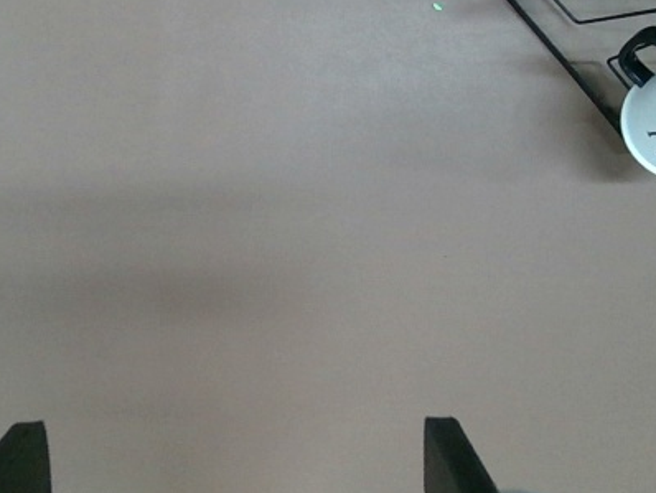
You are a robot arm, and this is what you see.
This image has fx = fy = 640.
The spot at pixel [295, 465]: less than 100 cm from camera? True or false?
true
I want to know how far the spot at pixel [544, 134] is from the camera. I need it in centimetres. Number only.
60.4
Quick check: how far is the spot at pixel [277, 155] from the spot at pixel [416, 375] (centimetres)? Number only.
25.5
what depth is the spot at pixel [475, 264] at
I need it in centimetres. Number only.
62.7
